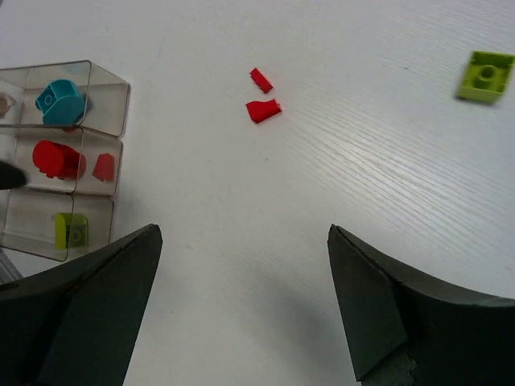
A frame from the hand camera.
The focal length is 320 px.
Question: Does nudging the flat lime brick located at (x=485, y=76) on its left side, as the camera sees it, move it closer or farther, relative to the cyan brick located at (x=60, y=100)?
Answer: farther

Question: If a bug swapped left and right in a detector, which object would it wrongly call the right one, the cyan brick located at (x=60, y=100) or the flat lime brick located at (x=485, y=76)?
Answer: the cyan brick

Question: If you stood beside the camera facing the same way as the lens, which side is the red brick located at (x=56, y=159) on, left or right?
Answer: left

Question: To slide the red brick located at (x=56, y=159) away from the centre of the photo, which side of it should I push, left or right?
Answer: right

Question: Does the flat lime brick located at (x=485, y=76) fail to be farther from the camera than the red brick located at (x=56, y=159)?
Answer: yes

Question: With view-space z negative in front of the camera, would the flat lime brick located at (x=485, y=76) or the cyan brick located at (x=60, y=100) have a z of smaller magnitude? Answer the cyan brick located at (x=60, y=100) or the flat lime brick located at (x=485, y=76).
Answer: the flat lime brick

